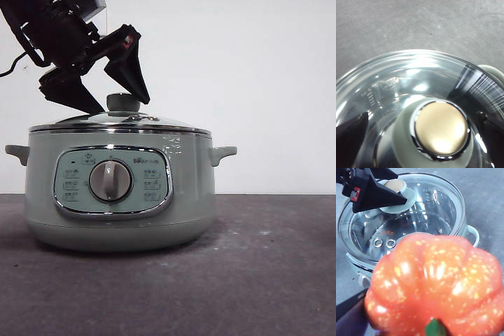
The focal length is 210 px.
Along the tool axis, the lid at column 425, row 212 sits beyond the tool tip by 0.384 m.
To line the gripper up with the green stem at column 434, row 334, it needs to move 0.001 m to the left.
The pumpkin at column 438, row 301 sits 0.035 m from the gripper's fingertips.
